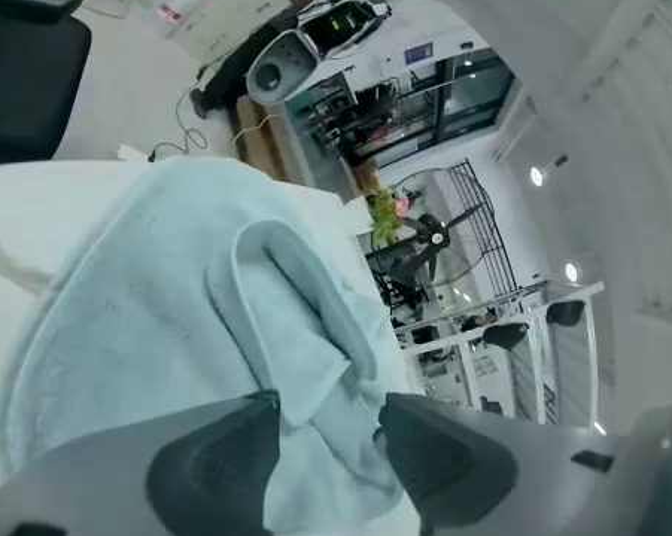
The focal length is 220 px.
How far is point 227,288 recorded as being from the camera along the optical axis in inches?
4.40

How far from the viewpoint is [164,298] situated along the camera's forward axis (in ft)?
0.347

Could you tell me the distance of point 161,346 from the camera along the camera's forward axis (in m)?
0.086

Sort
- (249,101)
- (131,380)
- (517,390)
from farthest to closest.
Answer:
(249,101) > (517,390) > (131,380)

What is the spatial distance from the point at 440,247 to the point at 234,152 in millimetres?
1617

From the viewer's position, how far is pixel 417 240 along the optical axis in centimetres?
136.8

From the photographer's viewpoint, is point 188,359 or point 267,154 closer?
point 188,359

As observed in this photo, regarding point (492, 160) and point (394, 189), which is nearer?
point (394, 189)

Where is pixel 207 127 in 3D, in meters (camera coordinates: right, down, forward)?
(-0.888, -1.009, 1.333)

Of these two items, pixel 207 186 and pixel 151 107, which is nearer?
pixel 207 186

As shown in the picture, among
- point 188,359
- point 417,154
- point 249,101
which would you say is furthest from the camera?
point 417,154

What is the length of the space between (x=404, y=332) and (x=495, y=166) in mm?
7254

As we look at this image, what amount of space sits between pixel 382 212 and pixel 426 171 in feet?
2.753

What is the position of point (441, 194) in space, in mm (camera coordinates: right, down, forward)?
(615, -438, 1231)

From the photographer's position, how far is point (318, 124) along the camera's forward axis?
10.569ft

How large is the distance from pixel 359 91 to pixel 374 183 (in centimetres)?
264.7

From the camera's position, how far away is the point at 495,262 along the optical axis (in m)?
5.911

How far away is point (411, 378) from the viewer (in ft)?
4.378

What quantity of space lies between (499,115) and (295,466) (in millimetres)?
7865

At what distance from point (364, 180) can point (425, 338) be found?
4.129 metres

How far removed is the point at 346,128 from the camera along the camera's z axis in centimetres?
352.5

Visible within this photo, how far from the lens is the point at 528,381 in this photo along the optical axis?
1186 mm

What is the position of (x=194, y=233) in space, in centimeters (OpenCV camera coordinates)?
(-8.6, -2.3, 12.4)
